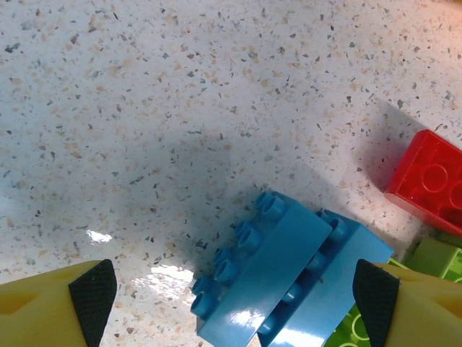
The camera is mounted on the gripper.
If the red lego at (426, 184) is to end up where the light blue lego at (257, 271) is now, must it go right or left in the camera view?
left
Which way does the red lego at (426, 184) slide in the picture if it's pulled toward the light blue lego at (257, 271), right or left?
left
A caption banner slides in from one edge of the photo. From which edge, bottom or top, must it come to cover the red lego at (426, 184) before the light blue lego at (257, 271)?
top
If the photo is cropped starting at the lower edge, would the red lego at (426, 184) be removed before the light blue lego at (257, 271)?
no
